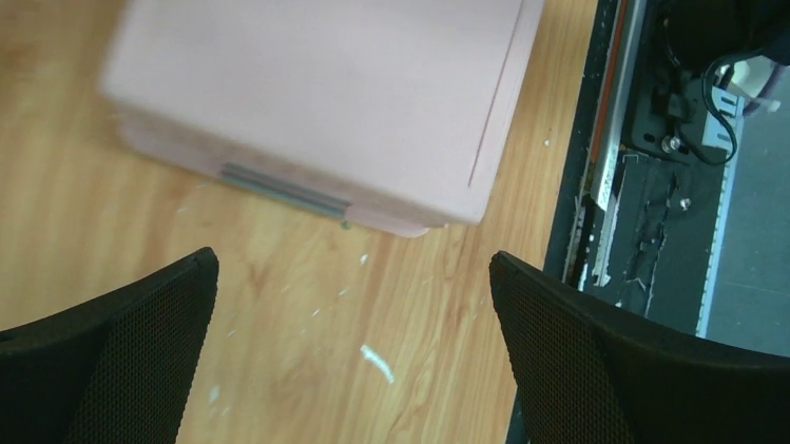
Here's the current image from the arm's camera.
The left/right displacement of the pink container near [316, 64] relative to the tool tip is two centimetres left.
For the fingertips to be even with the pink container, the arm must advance ten centimetres.
